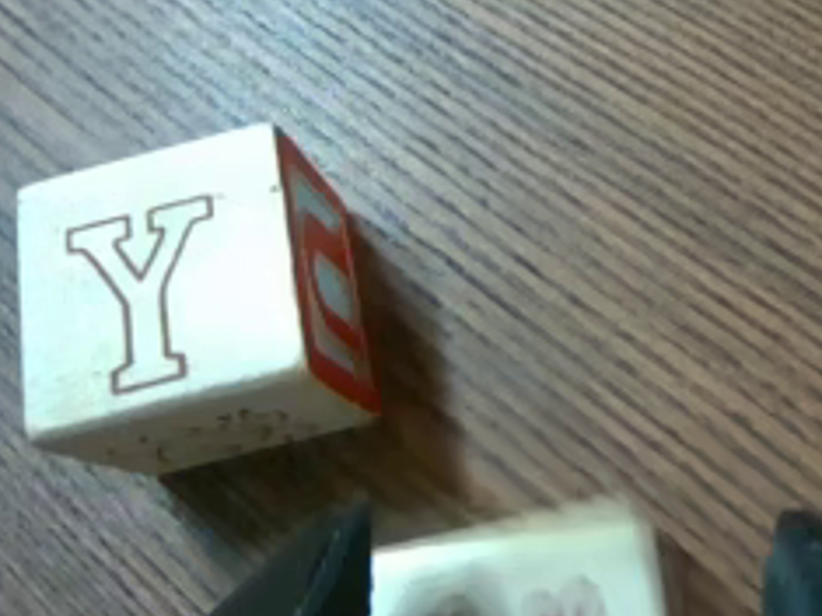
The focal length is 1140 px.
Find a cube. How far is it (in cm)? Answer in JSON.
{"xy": [194, 341], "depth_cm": 11.8}
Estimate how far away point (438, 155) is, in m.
0.156
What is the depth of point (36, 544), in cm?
14.1
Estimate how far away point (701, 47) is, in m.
0.158
